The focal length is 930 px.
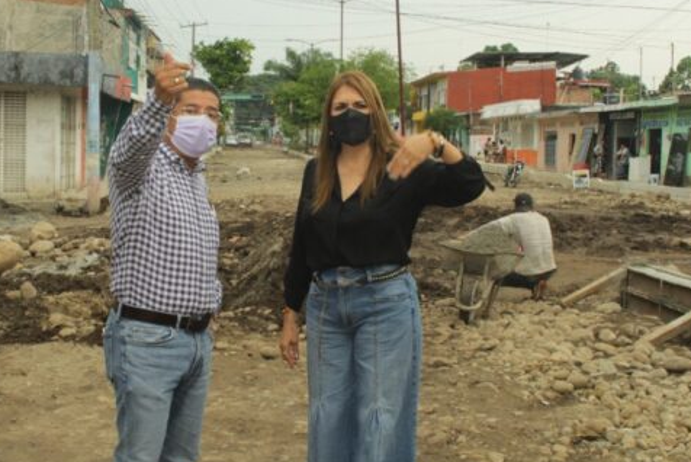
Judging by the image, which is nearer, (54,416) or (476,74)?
(54,416)

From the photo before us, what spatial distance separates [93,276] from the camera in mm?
9783

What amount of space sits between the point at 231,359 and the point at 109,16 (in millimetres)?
27120

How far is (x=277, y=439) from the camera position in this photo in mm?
5249

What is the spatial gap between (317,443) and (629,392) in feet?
11.9

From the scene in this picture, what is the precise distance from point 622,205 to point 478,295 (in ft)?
52.1

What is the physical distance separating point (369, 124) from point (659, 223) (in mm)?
16345

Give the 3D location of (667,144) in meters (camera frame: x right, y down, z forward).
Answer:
(11.00, -2.97, 32.12)

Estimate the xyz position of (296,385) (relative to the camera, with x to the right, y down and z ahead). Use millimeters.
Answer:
(-332, 1051, 6369)

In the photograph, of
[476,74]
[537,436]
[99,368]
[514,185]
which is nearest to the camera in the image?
[537,436]

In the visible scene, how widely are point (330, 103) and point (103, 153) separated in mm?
27619

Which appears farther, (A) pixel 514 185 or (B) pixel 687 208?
(A) pixel 514 185

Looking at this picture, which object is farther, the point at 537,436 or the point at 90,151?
the point at 90,151

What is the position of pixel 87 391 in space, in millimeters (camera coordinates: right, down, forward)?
(-1684, 1047, 6074)

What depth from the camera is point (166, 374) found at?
295 centimetres

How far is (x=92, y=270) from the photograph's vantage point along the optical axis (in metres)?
10.9

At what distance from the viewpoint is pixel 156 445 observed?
2.96 m

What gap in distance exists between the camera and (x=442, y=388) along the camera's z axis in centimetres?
641

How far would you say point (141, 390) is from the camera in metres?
2.91

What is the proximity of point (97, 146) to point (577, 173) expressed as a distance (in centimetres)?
1683

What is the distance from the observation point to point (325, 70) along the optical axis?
66008 millimetres

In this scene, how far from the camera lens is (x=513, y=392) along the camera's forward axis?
629 centimetres

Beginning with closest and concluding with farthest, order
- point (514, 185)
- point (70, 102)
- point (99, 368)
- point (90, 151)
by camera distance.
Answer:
point (99, 368) < point (90, 151) < point (70, 102) < point (514, 185)
